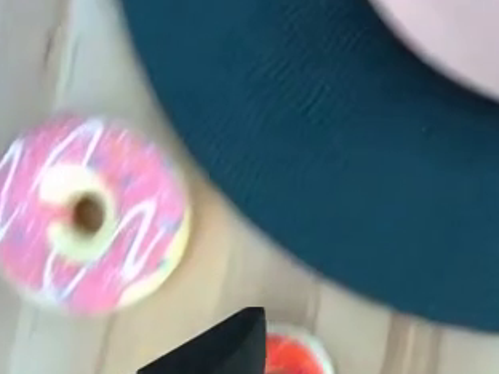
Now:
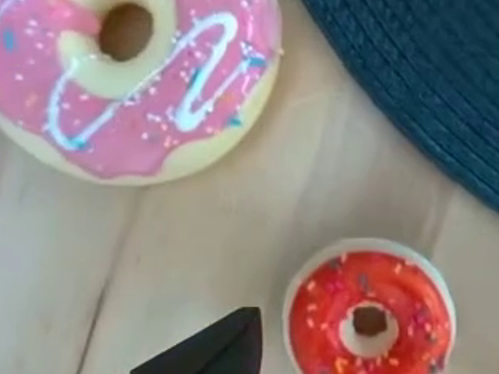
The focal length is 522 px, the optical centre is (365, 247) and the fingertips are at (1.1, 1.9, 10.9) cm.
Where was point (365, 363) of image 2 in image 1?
out of view
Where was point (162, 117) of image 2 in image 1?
[115, 271]
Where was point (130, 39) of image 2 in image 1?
[91, 220]
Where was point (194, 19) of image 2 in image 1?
[126, 210]
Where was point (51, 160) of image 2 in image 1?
[50, 307]
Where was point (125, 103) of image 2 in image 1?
[91, 265]
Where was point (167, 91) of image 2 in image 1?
[116, 255]
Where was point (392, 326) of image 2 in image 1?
out of view
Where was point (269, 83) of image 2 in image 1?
[184, 237]
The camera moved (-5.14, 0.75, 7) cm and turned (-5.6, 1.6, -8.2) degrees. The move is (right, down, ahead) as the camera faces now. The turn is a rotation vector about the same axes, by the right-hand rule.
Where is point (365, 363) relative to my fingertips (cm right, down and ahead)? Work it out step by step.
Same point in image 1: out of view, so can't triangulate
Depth by eye ≈ 14.6 cm
Right of the camera = (x - centre x) · depth / focal length = (365 - 365) · 14.6 / 522 = 0.0 cm
Down from the camera = (y - centre y) · depth / focal length = (363 - 247) · 14.6 / 522 = 3.2 cm
Offset = (right, down, depth) - fingertips = (0.0, 3.2, 14.6) - (1.1, 1.9, 10.9) = (-1.1, 1.3, 3.7) cm
Would closing now pinch that exact spot? no
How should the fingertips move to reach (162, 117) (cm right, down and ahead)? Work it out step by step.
Same point in image 1: (115, 271)
Lens distortion: small
Without the rotation = (115, 271) rotated by (5.6, -1.6, 8.2) degrees = (99, 182)
Shift in y = 182 - 117 = 65 px
Pixels from centre = 182 - 247 = -65 px
Depth = (focal length · move down - pixels from centre · move ahead) / shift = (522 · 0.75 - (-65) · 7) / 65 = (391.5 - (-455)) / 65 = 846.5 / 65 = 13.0 cm
Right of the camera = (x - centre x) · depth / focal length = (162 - 365) · 13.0 / 522 = -5.1 cm
Down from the camera = (y - centre y) · depth / focal length = (117 - 247) · 13.0 / 522 = -3.2 cm
Offset = (right, down, depth) - fingertips = (-5.1, -3.2, 13.0) - (1.1, 1.9, 10.9) = (-6.2, -5.1, 2.1) cm
Would closing now pinch that exact spot? no
